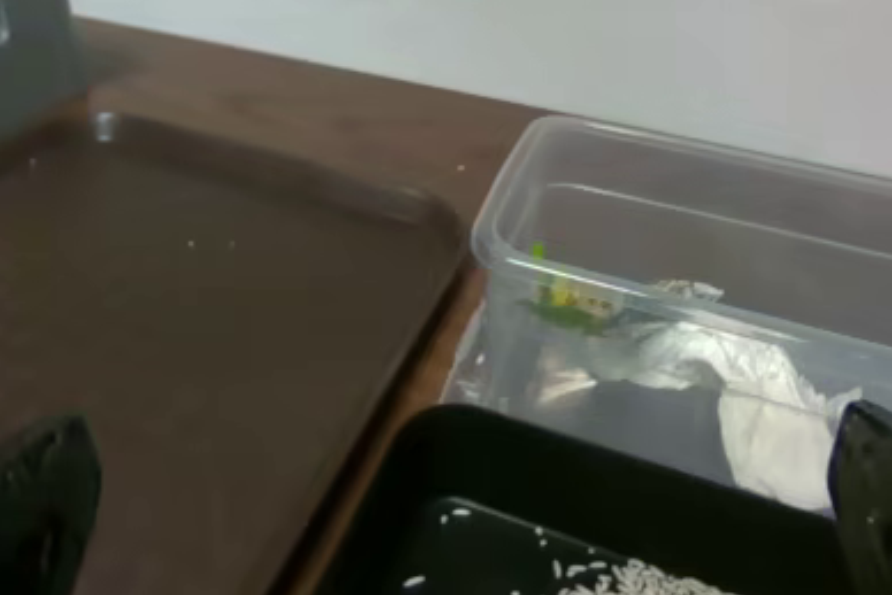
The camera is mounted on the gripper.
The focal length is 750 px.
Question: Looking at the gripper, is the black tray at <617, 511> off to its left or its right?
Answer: right

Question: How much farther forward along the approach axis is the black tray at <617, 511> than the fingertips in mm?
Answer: about 124 millimeters

